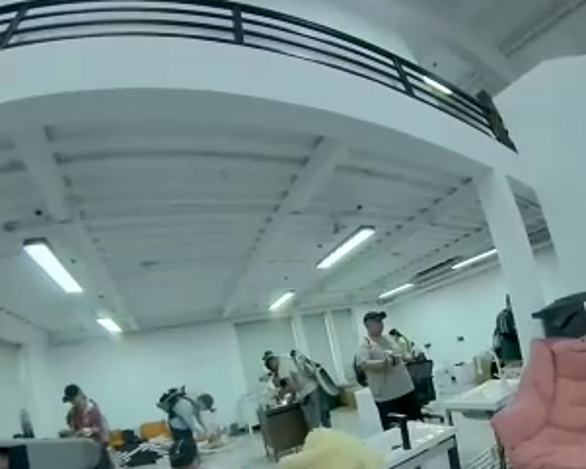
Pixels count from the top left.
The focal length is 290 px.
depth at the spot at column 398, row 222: 405.0 cm.
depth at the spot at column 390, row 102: 211.4 cm.
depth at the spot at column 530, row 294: 198.4 cm.
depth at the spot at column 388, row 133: 198.2 cm.
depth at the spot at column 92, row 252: 273.0 cm.
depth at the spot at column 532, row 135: 286.2 cm.
